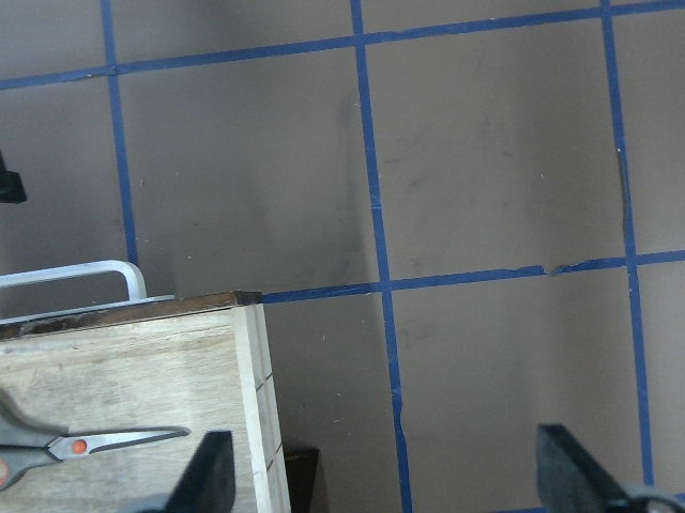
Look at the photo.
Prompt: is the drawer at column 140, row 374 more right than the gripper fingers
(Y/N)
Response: N.

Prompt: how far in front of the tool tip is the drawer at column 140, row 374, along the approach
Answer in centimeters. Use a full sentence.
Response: Only counting the approach direction, the drawer at column 140, row 374 is forward of the fingertip plane by 20.8 cm.

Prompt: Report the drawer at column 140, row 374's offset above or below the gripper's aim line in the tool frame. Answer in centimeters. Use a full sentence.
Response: The up/down offset of the drawer at column 140, row 374 from the tool axis, in gripper coordinates, is 5.2 cm down.

